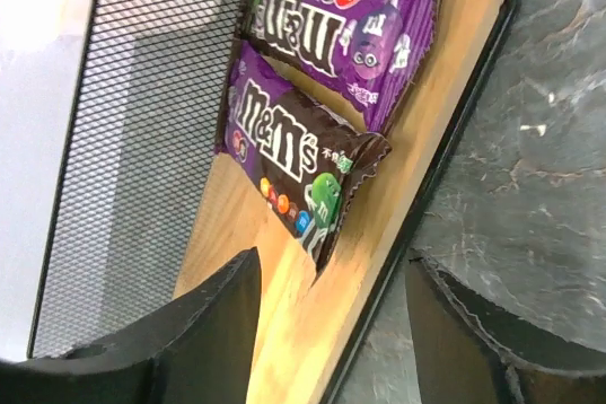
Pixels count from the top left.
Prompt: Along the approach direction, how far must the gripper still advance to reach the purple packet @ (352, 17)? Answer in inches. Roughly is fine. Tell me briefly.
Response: Approx. 3 in.

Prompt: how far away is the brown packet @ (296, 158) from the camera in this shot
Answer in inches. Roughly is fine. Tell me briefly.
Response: Around 8 in.

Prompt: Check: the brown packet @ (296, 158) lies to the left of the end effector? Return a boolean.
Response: true

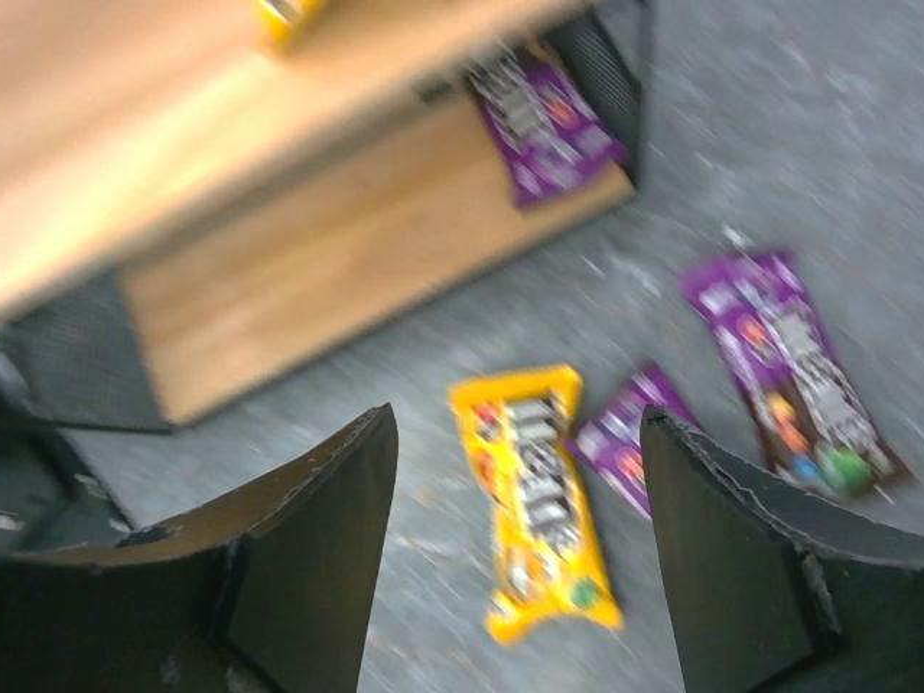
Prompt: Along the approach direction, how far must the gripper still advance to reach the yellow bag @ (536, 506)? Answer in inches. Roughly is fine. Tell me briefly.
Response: Approx. 2 in.

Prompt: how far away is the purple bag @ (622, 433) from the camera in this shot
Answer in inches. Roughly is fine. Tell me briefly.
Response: Around 12 in.

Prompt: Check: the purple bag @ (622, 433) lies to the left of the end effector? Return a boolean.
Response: false

